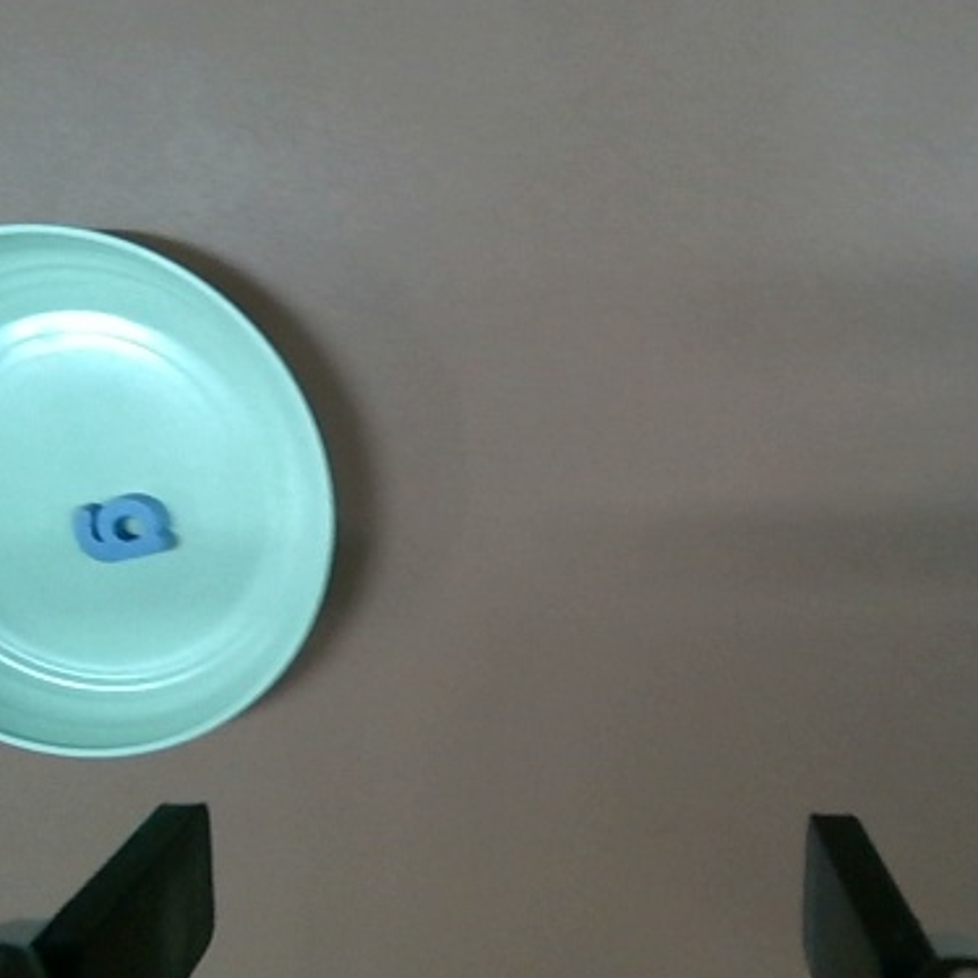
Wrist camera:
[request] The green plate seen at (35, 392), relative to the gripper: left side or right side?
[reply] left
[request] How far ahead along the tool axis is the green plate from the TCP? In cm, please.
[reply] 22.1 cm
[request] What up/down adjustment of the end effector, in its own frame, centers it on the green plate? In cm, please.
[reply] up by 7.6 cm
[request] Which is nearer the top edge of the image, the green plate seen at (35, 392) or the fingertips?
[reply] the green plate seen at (35, 392)
